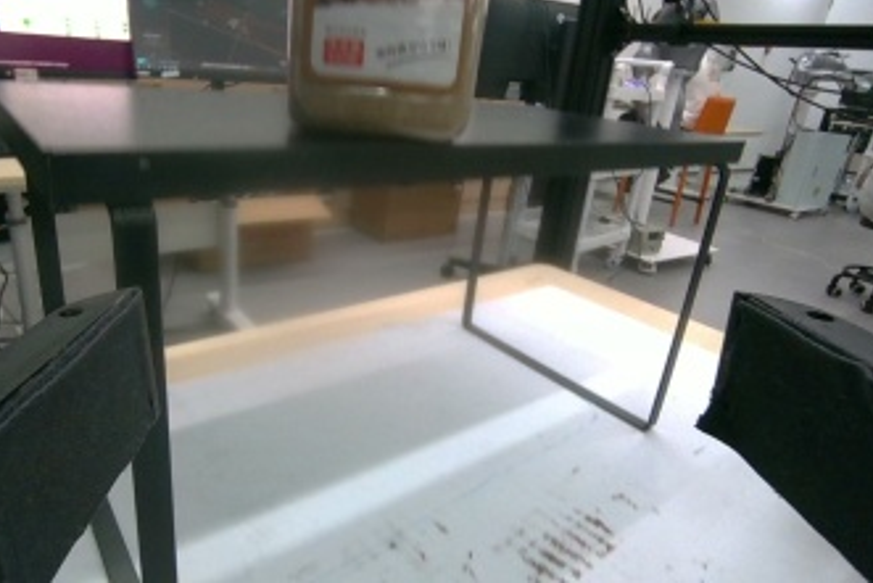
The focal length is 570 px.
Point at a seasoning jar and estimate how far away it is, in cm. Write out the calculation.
Location: (389, 6)
Endpoints: (291, 44), (478, 44)
Span in pixels = 478 − 291 = 187 px
Actual span ≈ 6.6 cm
Distance = focal length × actual span ÷ span in pixels = 570 × 6.6 ÷ 187 = 20.1 cm
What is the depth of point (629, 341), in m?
0.578
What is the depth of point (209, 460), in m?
0.360
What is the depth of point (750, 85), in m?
5.001
